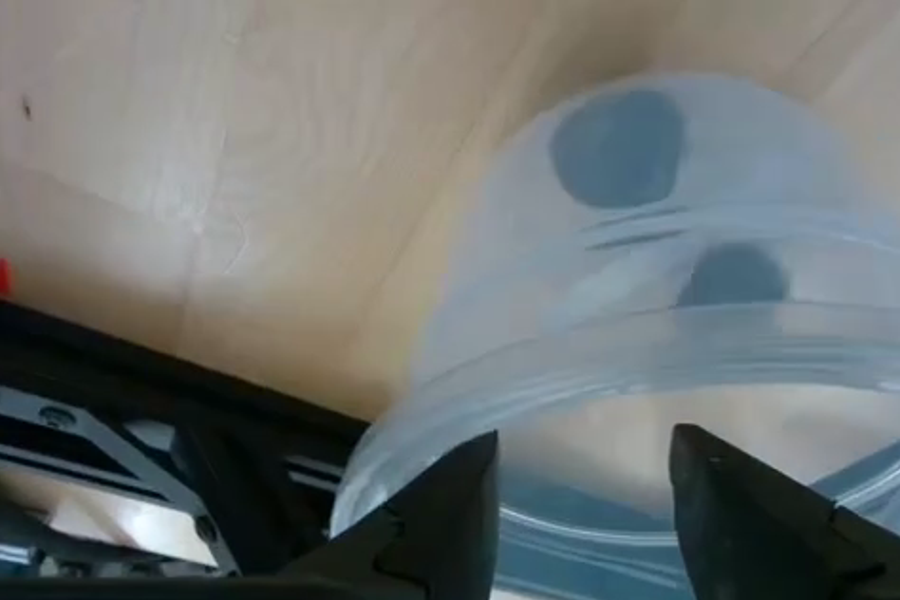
[request] What about the tupperware at (718, 361), within 0.8 in of the jaw tips? Write 1 for yes and 0 for no.
[reply] 0
